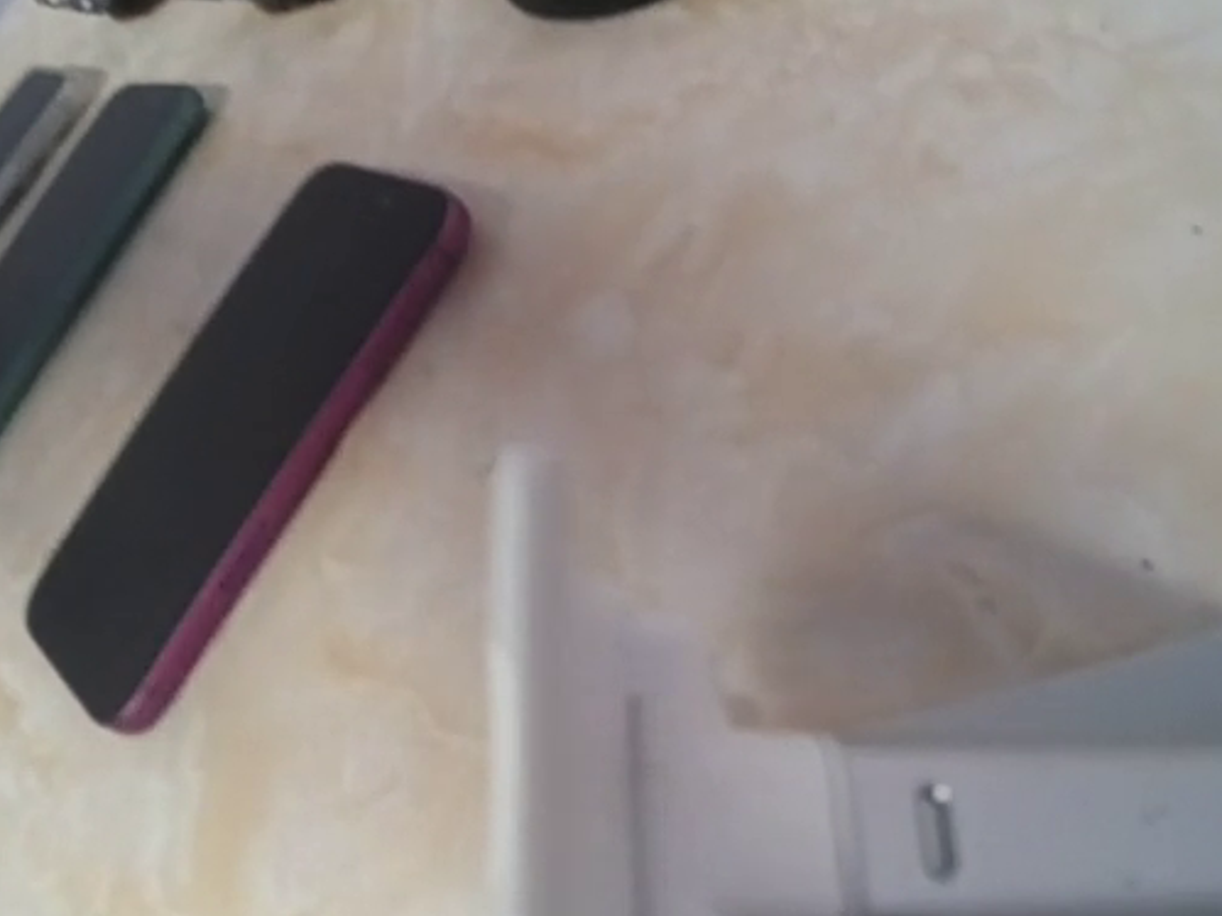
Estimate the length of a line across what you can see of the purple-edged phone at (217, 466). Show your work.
Actual size ~ 14.5 cm
Endpoints: (71, 688), (407, 180)
Size in pixels = sqrt((407 - 71)**2 + (688 - 180)**2) = 609 px
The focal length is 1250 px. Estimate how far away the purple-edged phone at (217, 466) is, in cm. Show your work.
Depth = focal length * actual size / size in pixels = 1250 * 14.5 / 609 = 29.8 cm
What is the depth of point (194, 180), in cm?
38.9
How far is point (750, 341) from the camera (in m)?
0.229
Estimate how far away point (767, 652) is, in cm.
19.4
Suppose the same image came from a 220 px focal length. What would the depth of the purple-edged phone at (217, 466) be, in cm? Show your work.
Depth = focal length * actual size / size in pixels = 220 * 14.5 / 609 = 5.2 cm
